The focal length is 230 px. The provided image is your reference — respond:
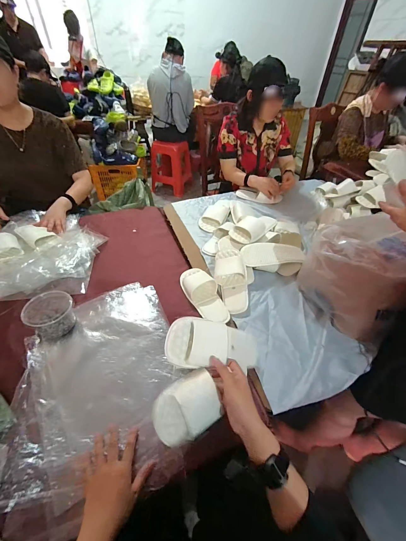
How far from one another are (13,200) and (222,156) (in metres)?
1.014

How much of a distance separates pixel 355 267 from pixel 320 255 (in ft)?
0.271

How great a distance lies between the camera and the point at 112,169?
6.409ft

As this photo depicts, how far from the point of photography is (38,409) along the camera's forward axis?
48.6 cm

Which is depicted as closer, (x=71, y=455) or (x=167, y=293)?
(x=71, y=455)

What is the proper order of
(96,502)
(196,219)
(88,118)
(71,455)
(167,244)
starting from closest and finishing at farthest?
(96,502), (71,455), (167,244), (196,219), (88,118)

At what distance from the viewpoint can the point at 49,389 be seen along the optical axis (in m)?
0.517

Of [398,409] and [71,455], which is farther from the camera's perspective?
[398,409]

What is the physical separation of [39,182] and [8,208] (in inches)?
7.15

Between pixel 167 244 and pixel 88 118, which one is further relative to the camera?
pixel 88 118

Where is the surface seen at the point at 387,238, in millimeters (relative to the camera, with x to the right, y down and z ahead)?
(470, -82, 593)

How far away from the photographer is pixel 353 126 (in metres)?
1.213

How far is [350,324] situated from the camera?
1.995 ft

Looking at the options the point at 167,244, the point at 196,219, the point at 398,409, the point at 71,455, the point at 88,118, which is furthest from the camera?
the point at 88,118

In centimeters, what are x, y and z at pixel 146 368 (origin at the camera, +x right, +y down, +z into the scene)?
(-13.6, 23.8, 56.5)

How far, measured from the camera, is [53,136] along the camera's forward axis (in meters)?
1.012

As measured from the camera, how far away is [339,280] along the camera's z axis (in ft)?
1.948

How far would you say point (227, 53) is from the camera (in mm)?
1967

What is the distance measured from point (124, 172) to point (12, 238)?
138.1cm

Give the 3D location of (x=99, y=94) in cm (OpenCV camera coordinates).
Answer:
(-93.7, -160.0, 211.5)

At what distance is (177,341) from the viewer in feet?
1.573

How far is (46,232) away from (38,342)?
435 millimetres
